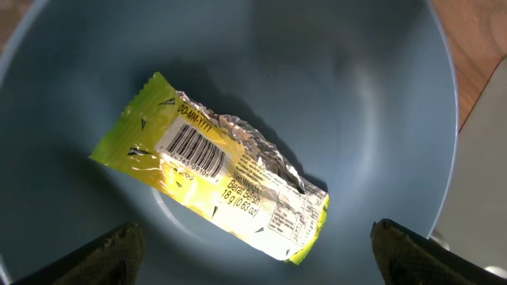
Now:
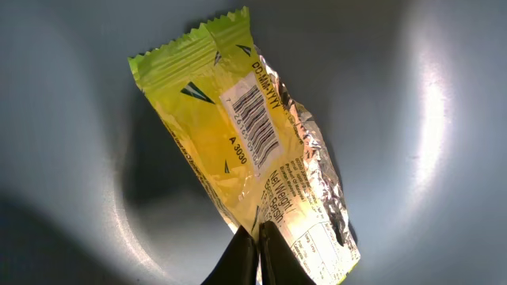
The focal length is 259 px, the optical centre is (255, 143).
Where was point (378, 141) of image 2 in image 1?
[337, 135]
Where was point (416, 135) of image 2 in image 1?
[365, 131]
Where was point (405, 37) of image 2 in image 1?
[349, 63]
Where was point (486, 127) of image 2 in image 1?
[407, 123]
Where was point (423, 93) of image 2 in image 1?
[366, 101]
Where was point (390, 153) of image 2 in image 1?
[347, 145]
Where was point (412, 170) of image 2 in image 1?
[364, 157]
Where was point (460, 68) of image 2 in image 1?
[386, 83]
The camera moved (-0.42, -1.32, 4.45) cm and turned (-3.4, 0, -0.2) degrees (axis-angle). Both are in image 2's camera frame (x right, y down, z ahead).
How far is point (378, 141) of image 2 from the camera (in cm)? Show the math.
In image 1: (337, 135)
Lens distortion: small
With the camera's turn undone = (337, 135) rotated by (3.4, 0, 0.2) degrees = (337, 120)
Shift in x = 337 − 378 = -41 px
Pixels from centre = 337 − 255 = 82 px
Depth = (focal length × move right − pixels from centre × move ahead) / shift = (259 × (-0.42) − 82 × 4.45) / (-41) = (-108.78 − 364.9) / (-41) = -473.68 / (-41) = 11.6 cm
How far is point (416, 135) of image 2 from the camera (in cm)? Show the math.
In image 1: (365, 131)
Lens distortion: small
With the camera's turn undone = (365, 131) rotated by (3.4, 0, 0.2) degrees = (366, 116)
Shift in x = 366 − 416 = -50 px
Pixels from centre = 366 − 255 = 111 px
Depth = (focal length × move right − pixels from centre × move ahead) / shift = (259 × (-0.42) − 111 × 4.45) / (-50) = (-108.78 − 493.95) / (-50) = -602.73 / (-50) = 12.1 cm
